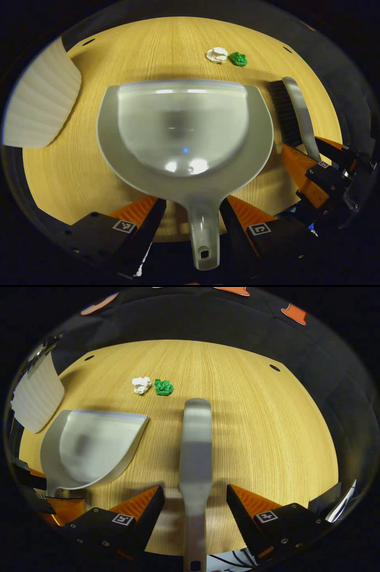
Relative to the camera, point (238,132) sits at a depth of 144 mm.
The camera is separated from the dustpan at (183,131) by 136 mm.
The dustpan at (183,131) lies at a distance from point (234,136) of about 59 mm.
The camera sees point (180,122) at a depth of 136 mm.
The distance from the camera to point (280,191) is 144 mm.
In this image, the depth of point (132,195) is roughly 119 mm.
